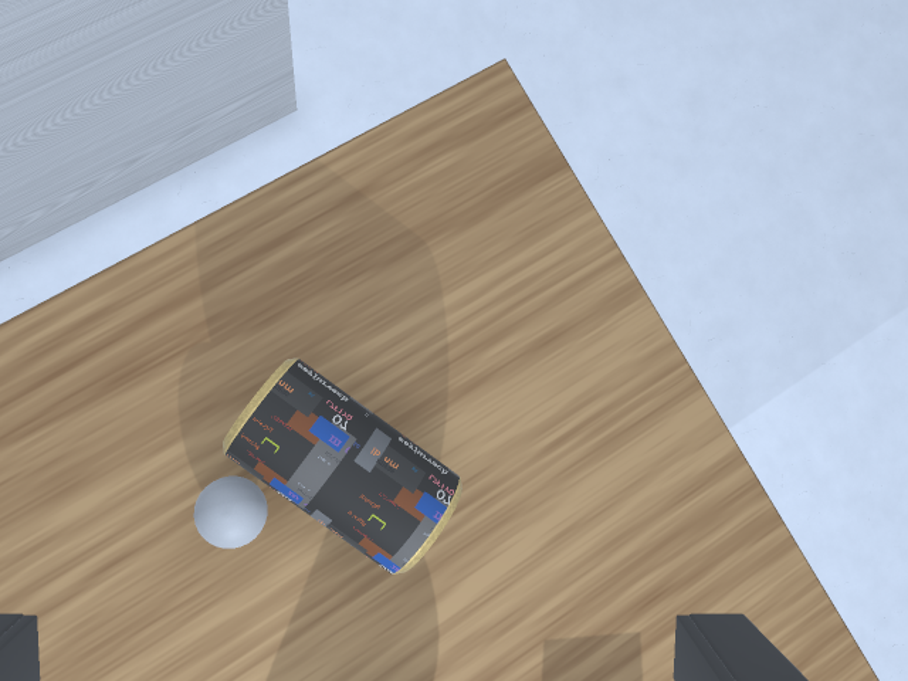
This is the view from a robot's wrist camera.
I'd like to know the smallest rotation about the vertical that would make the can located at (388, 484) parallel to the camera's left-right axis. 36 deg.
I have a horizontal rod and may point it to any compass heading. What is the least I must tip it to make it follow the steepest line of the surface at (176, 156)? 90 deg.
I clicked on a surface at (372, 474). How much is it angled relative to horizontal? 10 deg.
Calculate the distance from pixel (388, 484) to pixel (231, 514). 8.7 centimetres.
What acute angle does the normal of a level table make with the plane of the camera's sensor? 79 deg.
